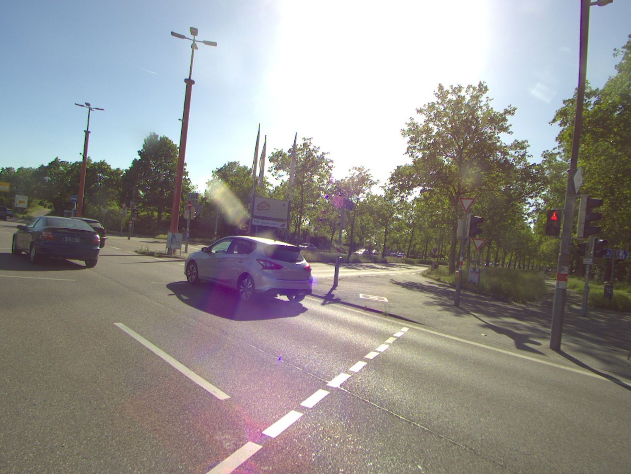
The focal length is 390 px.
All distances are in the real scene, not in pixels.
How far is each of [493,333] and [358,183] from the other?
132 ft

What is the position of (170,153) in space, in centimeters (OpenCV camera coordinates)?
(-2046, -1136, 5493)

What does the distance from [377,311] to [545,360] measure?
409 cm

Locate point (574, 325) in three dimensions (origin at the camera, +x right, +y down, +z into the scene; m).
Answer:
(8.57, 2.83, 12.91)

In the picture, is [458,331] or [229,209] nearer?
[458,331]

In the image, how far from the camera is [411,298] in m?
14.7

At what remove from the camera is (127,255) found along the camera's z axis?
19128mm

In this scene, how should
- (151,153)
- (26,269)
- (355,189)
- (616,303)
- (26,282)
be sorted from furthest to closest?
(151,153)
(355,189)
(616,303)
(26,269)
(26,282)

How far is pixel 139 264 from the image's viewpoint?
15.0 m

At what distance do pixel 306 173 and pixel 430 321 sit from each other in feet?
87.9

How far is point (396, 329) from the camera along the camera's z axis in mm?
8313

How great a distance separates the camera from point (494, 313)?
13.4 metres

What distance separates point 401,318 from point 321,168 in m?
27.3

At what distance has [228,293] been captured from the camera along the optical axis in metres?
10.3

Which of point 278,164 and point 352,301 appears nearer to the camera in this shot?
point 352,301

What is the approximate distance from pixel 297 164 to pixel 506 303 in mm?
22443

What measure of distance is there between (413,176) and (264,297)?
24571mm

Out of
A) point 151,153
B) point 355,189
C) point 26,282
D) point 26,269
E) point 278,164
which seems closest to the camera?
point 26,282

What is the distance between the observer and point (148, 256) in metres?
20.4

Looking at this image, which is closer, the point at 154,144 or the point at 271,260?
the point at 271,260

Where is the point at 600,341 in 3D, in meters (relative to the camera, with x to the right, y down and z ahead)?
(7.35, 2.59, 10.04)

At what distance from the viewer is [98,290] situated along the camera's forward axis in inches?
325

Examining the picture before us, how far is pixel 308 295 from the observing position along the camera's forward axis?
9114 millimetres
